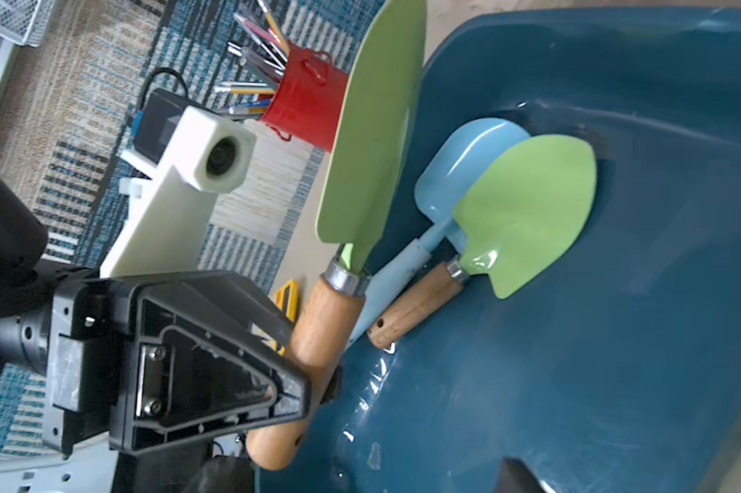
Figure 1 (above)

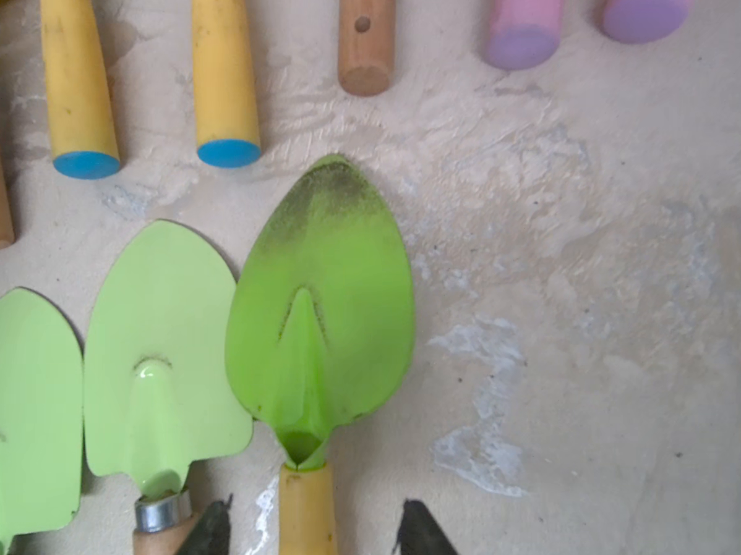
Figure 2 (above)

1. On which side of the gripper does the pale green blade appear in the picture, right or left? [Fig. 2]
left
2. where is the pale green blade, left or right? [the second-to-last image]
right
